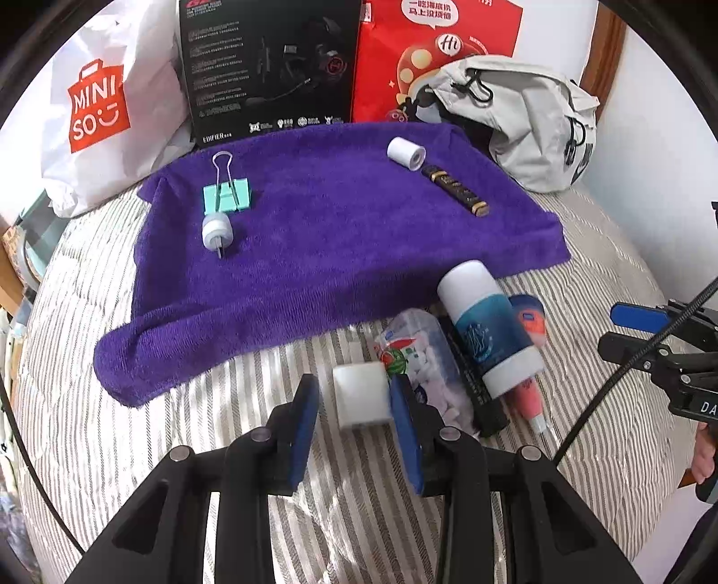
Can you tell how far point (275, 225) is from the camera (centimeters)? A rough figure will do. Somewhere near 20 cm.
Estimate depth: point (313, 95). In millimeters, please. About 266 mm from the camera.
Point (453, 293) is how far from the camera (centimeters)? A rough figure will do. The camera is 15 cm from point (453, 293).
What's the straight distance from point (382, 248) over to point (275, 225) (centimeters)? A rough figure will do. It's about 9 cm.
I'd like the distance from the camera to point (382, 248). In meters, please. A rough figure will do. I'd say 0.20 m.
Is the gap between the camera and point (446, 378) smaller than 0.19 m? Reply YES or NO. YES.
